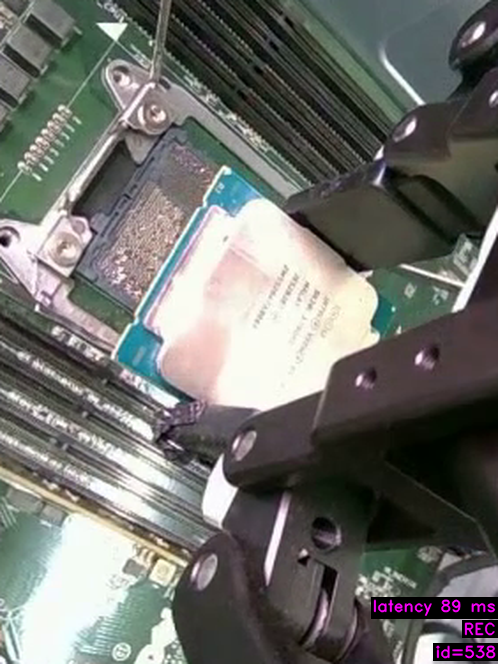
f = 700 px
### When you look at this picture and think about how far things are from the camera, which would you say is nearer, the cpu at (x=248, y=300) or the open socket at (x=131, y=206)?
the cpu

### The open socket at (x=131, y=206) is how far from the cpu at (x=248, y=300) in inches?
3 inches

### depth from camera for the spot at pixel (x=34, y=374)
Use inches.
7 inches

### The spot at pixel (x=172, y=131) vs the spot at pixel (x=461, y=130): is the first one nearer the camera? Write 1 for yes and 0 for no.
0

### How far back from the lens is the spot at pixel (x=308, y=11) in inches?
9 inches

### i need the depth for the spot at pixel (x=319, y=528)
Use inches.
4 inches

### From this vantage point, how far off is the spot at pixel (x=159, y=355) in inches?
6 inches

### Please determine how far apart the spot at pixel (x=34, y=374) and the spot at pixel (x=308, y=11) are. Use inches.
6 inches

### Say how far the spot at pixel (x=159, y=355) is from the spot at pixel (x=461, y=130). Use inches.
3 inches

